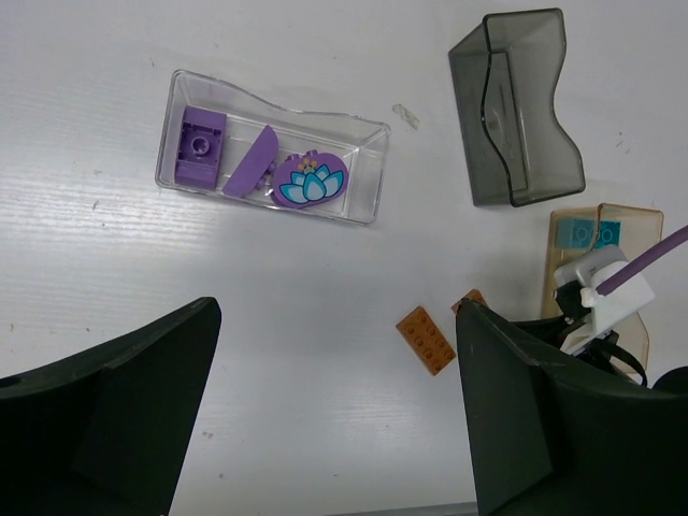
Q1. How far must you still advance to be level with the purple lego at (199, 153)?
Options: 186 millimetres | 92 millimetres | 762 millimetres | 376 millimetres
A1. 186 millimetres

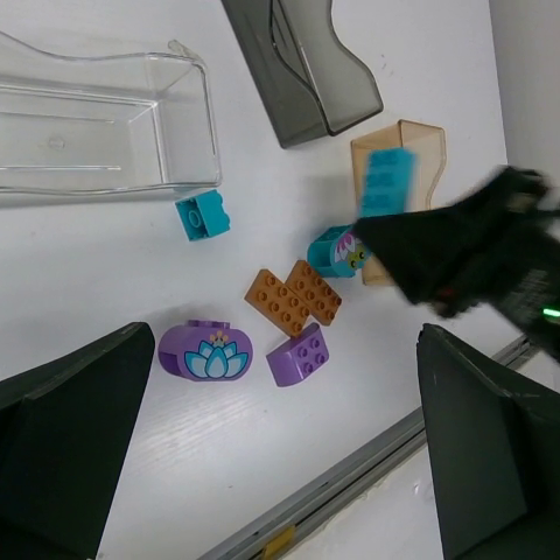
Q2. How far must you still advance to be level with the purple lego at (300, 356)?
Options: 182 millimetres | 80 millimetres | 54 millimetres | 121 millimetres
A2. 121 millimetres

